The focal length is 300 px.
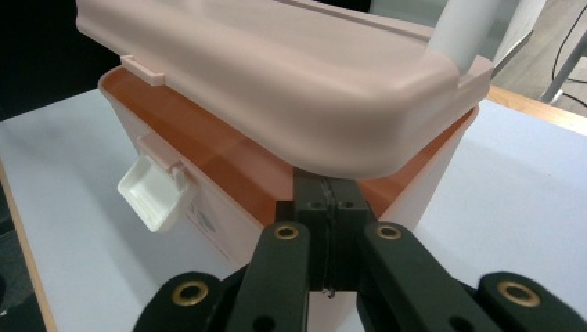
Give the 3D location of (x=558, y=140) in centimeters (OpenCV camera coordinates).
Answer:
(30.2, -2.9, 34.0)

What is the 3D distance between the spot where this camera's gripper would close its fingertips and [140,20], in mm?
108

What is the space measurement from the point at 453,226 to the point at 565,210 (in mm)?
107

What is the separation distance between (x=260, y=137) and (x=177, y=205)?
0.085m

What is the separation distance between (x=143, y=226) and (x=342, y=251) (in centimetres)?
24.9

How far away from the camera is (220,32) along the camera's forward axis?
0.097 m

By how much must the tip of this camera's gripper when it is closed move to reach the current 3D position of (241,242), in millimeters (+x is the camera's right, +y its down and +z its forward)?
(-38, 37, 57)

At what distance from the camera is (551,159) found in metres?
0.318

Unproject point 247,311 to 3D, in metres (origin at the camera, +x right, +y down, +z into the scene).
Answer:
(-0.008, 0.024, 0.049)

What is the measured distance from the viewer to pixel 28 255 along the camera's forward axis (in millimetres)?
261

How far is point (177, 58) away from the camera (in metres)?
0.116

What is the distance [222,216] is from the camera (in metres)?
0.161

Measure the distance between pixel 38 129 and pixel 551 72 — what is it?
224.5 centimetres

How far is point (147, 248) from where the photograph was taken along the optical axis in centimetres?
25.8

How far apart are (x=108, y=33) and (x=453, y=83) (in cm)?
18.1

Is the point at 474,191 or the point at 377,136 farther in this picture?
the point at 474,191

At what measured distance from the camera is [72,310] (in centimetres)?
22.4

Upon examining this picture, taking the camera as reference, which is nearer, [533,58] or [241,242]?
[241,242]

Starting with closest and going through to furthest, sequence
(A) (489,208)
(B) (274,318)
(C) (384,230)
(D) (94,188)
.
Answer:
1. (B) (274,318)
2. (C) (384,230)
3. (A) (489,208)
4. (D) (94,188)

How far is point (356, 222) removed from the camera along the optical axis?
0.254ft

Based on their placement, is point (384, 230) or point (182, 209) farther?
point (182, 209)

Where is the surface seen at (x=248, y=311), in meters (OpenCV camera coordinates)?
(-0.007, 0.024, 0.049)

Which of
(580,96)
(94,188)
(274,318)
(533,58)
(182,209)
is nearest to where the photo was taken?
(274,318)

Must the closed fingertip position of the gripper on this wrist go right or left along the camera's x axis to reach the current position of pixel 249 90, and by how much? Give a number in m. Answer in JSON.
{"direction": "left", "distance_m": 0.022}

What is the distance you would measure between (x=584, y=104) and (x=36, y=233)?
2069 mm

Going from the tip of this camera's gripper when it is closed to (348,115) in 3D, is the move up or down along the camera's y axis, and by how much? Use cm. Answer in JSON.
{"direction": "up", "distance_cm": 1.9}

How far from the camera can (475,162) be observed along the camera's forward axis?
12.54 inches
